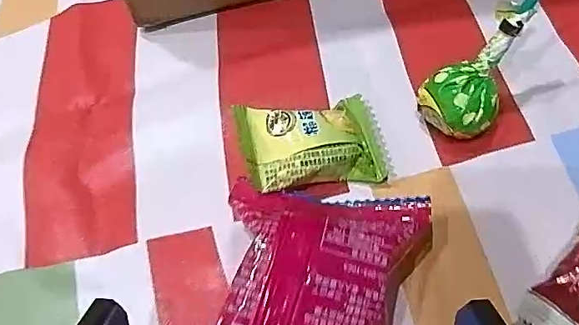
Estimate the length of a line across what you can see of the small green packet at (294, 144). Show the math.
Physical size ~ 4.4 cm
Edge pixels: (240, 149), (381, 138)
Apparent size = sqrt((381 - 240)**2 + (149 - 138)**2) = 141 px
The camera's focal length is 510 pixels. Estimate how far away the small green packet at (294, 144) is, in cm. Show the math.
Depth = focal length * physical size / apparent size = 510 * 4.4 / 141 = 15.9 cm
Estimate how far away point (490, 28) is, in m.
0.187
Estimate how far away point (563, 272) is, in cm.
12.7
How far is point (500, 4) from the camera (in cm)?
19.3
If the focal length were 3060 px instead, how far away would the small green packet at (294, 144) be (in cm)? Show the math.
Depth = focal length * physical size / apparent size = 3060 * 4.4 / 141 = 95.5 cm
